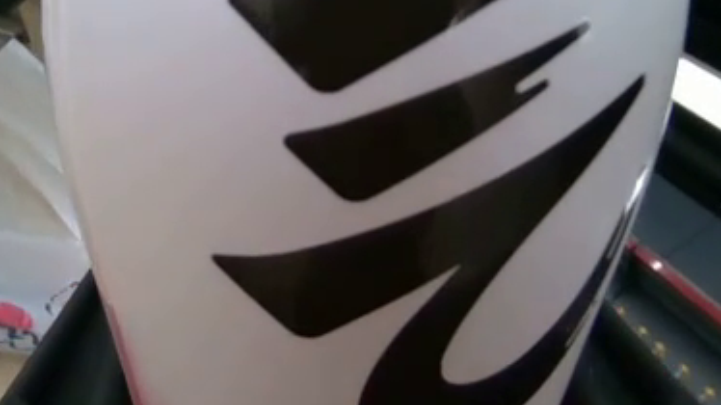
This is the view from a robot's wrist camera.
### Please tell me the depth of the bottle located at (378,191) as seen from the camera.
0.056 m from the camera.

### Distance of point (18,162) from the lens?
0.431 m, roughly.

### Using depth, how far is point (629,195) from the bottle located at (378,191)?
0.026 m or so.

### What depth would a depth sensor at the camera report for point (166,145)?
About 0.054 m.

### Which is the far one, point (39,162) or point (579,253)?
My answer is point (39,162).

